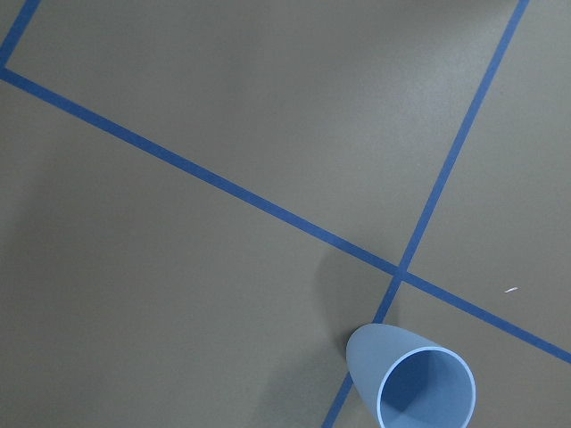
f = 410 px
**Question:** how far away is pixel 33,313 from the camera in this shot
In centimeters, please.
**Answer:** 34.8 cm.

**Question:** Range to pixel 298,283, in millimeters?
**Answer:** I'd say 388 mm.

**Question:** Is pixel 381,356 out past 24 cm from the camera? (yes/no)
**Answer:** yes

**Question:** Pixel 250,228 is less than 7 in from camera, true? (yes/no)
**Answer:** no

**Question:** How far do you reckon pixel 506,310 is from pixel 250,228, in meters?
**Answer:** Roughly 0.278 m in a straight line.

